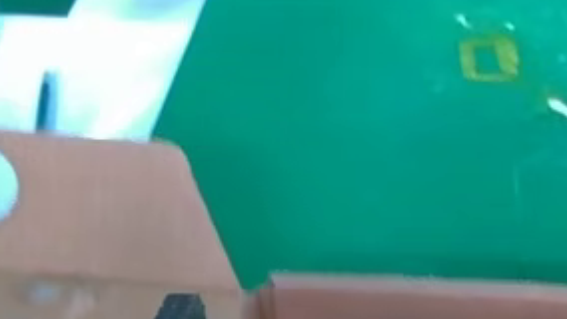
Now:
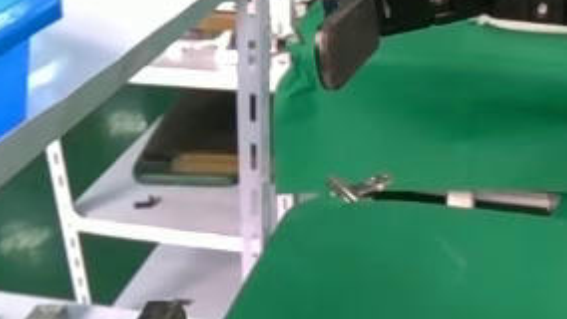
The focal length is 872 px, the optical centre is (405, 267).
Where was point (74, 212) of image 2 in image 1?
out of view
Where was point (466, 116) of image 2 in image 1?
out of view
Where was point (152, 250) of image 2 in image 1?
out of view
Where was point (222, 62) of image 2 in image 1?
out of view
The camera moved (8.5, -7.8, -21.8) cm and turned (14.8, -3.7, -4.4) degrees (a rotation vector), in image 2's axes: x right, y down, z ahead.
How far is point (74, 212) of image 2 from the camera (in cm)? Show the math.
In image 1: out of view, so can't triangulate
Depth by eye ≈ 171.1 cm
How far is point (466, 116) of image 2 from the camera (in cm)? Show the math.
In image 1: out of view, so can't triangulate
Depth by eye ≈ 131.2 cm
